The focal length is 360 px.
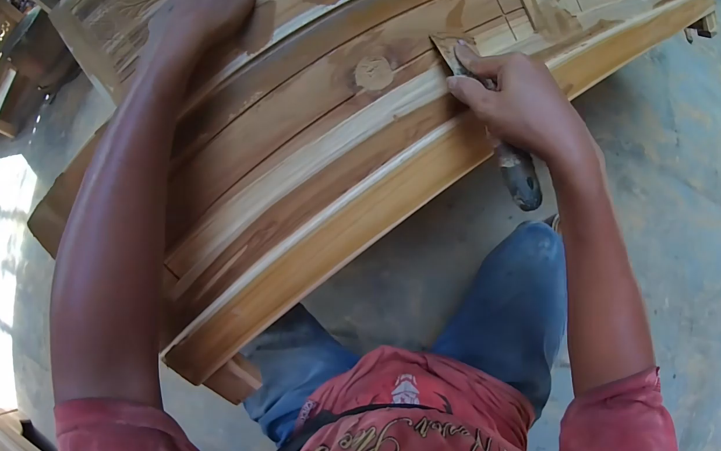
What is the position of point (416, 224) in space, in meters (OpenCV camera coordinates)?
(0.128, -0.003, 0.829)

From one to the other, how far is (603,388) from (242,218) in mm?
360

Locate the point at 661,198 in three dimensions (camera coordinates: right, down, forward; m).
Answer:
(0.897, -0.133, 0.804)

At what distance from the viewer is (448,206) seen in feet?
2.736

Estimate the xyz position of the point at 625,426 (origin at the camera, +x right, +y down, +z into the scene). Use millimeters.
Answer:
(212, 150, 194)

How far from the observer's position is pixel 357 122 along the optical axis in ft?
1.033

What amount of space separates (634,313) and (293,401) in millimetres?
457

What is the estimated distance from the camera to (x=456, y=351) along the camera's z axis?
50.5cm

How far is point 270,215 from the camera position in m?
0.318

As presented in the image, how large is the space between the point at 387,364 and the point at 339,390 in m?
0.084

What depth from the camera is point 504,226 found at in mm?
818

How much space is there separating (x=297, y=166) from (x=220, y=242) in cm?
9.7

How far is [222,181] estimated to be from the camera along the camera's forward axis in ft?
0.969

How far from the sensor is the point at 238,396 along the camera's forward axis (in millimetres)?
368

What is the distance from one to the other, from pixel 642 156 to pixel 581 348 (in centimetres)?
93.4

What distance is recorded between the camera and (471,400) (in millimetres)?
421

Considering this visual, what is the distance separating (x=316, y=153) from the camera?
12.26 inches
